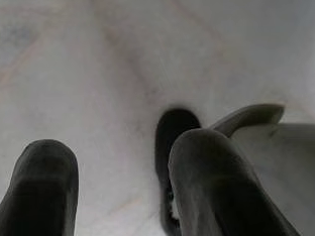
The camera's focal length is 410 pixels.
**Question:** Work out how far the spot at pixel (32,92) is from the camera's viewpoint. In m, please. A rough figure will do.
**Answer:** 0.60 m.

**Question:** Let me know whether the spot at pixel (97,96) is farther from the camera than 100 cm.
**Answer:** Nope.

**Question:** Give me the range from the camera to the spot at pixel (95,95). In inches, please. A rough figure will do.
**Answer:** 24 in.

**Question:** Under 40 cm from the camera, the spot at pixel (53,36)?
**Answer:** Nope.

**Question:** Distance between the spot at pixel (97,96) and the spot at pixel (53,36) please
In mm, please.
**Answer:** 110 mm.

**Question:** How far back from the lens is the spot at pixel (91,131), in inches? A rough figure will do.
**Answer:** 24 in.

